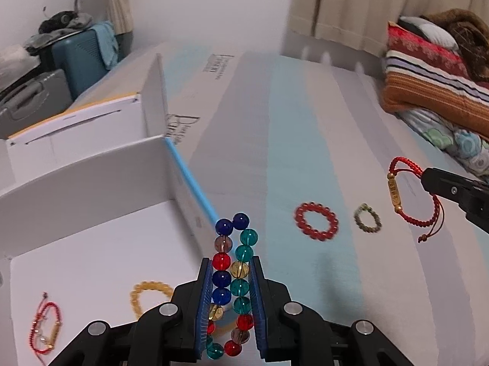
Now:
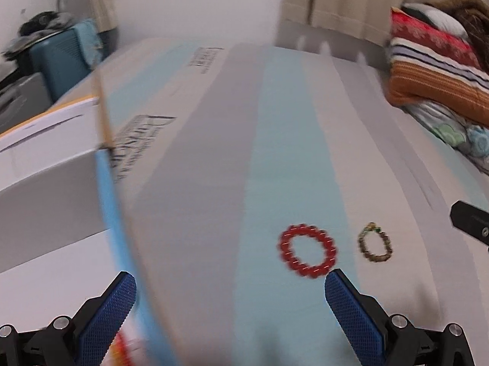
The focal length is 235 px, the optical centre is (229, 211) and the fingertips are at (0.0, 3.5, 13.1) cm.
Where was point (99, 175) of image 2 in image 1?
[174, 156]
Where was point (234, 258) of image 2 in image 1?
[262, 225]
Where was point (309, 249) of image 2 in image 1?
[318, 220]
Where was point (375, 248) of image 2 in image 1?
[367, 222]
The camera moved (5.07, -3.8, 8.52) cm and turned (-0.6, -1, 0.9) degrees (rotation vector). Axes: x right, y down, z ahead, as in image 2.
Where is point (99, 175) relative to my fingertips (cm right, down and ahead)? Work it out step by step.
Same point in image 1: (174, 156)
Lens distortion: too large to triangulate
Depth by eye ≈ 18.3 cm
Right of the camera ≈ -11.5 cm
Down from the camera ≈ -3.2 cm
From the fingertips = (right, down, depth) − fingertips = (-11.5, -3.2, 18.3) − (0.0, 3.5, 13.1) = (-11.5, -6.7, 5.2) cm
Is that point where the fingertips would close? no
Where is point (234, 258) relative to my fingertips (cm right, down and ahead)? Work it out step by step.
Same point in image 1: (262, 225)
Lens distortion: small
Corrected for the turn = (262, 225) rotated by (0.6, 1, -0.9) degrees = (266, 222)
Shift in y = 222 − 258 = -36 px
Pixels from centre = 222 − 211 = 11 px
Depth = (focal length × move down − pixels from centre × move ahead) / shift = (235 × (-3.8) − 11 × 8.52) / (-36) = (-893 − 93.72) / (-36) = -986.72 / (-36) = 27.4 cm
Right of the camera = (x − centre x) × depth / focal length = (234 − 229) × 27.4 / 235 = 0.6 cm
Down from the camera = (y − centre y) × depth / focal length = (258 − 211) × 27.4 / 235 = 5.5 cm
From the fingertips = (right, down, depth) − fingertips = (0.6, 5.5, 27.4) − (0.0, 3.5, 13.1) = (0.6, 2.0, 14.3) cm
Is that point where the fingertips would close? no
